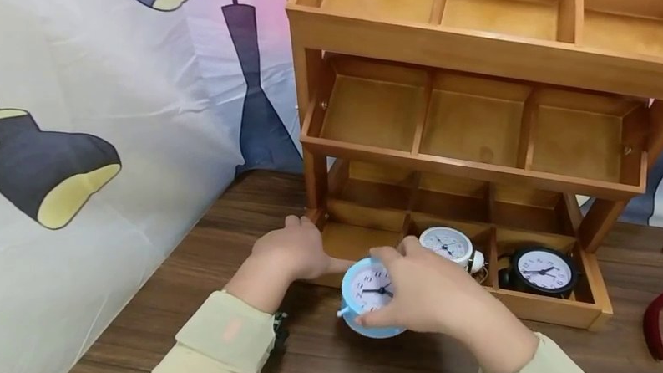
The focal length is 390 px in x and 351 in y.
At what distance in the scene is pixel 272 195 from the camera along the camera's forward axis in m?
0.697

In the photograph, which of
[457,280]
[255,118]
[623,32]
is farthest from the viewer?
[255,118]

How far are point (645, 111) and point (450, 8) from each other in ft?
0.871

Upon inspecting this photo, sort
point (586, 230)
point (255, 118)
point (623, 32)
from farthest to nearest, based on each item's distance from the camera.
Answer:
1. point (255, 118)
2. point (586, 230)
3. point (623, 32)

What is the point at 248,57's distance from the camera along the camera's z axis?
556 mm

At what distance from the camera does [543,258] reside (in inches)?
20.06

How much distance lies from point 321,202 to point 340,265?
15.5 cm

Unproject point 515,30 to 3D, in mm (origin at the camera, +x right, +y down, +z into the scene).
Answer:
(190, -182, 380)

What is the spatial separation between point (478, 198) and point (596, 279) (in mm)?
261

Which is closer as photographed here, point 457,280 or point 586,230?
point 457,280

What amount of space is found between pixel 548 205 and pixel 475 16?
40.8 cm

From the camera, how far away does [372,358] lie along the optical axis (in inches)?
18.34

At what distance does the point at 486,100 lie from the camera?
485 millimetres

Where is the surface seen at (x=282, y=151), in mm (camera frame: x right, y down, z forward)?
(-81, -66, 702)

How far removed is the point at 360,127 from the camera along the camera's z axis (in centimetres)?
49.3

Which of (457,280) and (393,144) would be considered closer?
(457,280)

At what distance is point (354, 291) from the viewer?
1.394 feet

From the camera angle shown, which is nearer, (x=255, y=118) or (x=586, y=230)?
(x=586, y=230)

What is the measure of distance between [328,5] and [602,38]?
0.296 meters

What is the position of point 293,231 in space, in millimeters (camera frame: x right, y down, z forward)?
(-44, 59, 488)

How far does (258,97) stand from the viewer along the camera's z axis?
1.968ft

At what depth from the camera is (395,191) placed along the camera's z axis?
0.712m

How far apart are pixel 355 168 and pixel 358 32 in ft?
1.297
